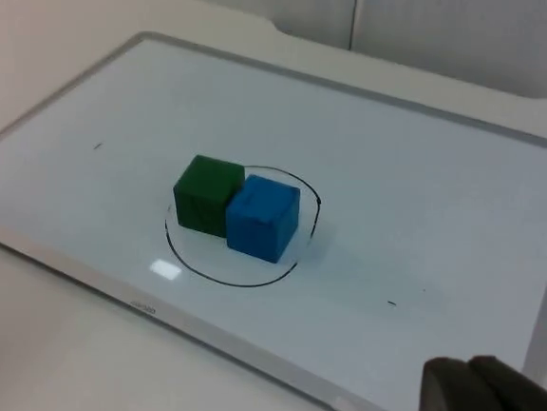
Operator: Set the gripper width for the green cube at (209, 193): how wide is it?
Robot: about 5.0 centimetres
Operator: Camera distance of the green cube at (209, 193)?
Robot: about 48.8 centimetres
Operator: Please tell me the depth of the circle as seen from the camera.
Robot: about 49.0 centimetres
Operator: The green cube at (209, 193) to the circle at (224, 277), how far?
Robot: about 7.2 centimetres
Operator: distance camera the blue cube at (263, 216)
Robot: about 46.7 centimetres
